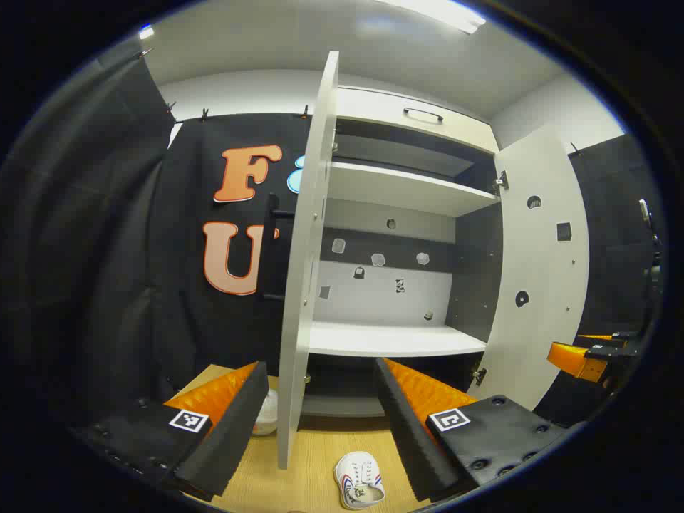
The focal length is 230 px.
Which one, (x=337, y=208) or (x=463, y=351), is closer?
(x=463, y=351)

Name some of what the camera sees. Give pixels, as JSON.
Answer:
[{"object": "shoe", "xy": [359, 481]}]

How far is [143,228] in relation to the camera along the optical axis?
670 mm

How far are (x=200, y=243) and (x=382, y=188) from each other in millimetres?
746

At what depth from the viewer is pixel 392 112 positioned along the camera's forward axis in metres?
0.487

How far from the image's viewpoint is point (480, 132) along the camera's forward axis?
0.504 metres

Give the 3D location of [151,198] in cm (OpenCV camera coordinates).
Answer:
(-82.8, -29.8, 70.9)

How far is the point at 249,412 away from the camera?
8.9cm

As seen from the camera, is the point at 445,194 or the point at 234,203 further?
the point at 234,203

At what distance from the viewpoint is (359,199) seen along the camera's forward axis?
695 millimetres

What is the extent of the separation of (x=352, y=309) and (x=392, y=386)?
610mm

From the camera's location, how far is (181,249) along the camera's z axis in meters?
0.799

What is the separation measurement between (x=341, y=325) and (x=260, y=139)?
0.966m

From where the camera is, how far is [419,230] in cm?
74.7

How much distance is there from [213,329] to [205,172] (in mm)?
793

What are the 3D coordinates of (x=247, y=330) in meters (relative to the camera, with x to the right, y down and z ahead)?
(-0.377, 0.344, 0.819)

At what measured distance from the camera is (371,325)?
622 mm

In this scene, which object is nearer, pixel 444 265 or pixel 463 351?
pixel 463 351
